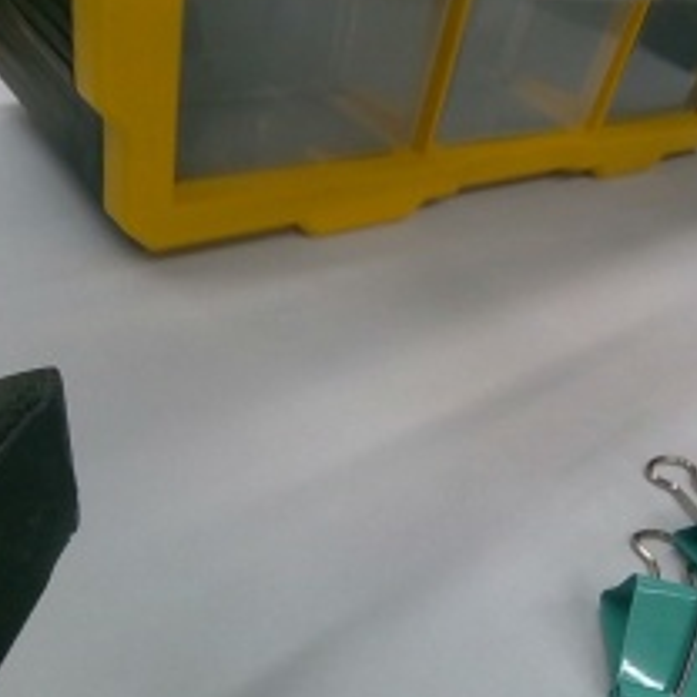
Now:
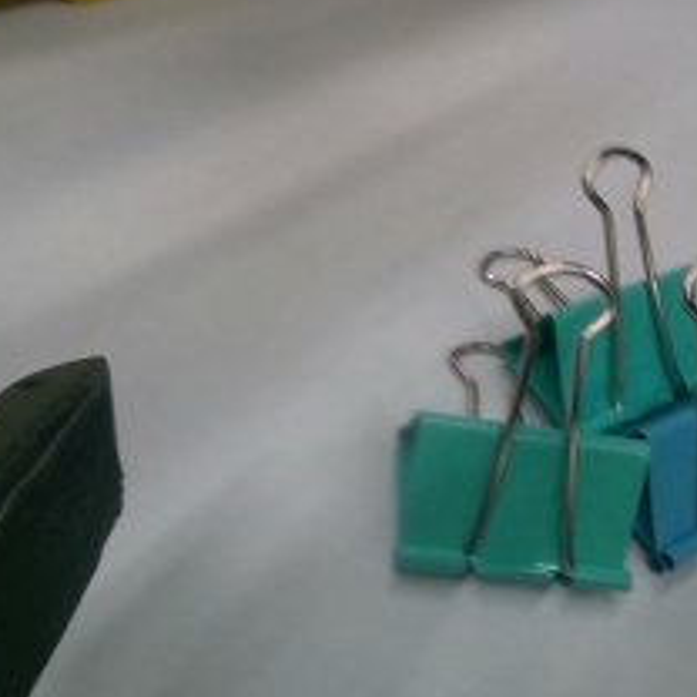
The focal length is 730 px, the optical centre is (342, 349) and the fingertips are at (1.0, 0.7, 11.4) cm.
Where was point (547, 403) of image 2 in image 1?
out of view
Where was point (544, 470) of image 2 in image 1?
out of view
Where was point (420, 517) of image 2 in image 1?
[635, 663]
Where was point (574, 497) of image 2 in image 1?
out of view
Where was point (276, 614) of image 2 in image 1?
out of view
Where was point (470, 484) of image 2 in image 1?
[674, 640]
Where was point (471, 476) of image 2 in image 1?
[674, 633]
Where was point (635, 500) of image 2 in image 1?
out of view
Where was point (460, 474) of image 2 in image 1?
[666, 630]
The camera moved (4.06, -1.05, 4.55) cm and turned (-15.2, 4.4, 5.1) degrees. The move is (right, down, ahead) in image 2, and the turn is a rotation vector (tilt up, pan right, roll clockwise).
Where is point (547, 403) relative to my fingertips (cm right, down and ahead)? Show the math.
Match in image 1: out of view, so can't triangulate
Estimated depth ≈ 14.9 cm
Right of the camera = (x − centre x) × depth / focal length = (547 − 342) × 14.9 / 730 = 4.2 cm
Down from the camera = (y − centre y) × depth / focal length = (403 − 349) × 14.9 / 730 = 1.1 cm
From the fingertips = (right, down, depth) − fingertips = (4.2, 1.1, 14.9) − (1.0, 0.7, 11.4) = (3.2, 0.4, 3.5) cm
Would the fingertips close on that exact spot? no
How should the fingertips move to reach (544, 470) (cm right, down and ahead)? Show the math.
Match in image 1: out of view, so can't triangulate
Estimated depth ≈ 13.1 cm
Right of the camera = (x − centre x) × depth / focal length = (544 − 342) × 13.1 / 730 = 3.6 cm
Down from the camera = (y − centre y) × depth / focal length = (470 − 349) × 13.1 / 730 = 2.2 cm
From the fingertips = (right, down, depth) − fingertips = (3.6, 2.2, 13.1) − (1.0, 0.7, 11.4) = (2.6, 1.5, 1.7) cm
Would the fingertips close on that exact spot? no
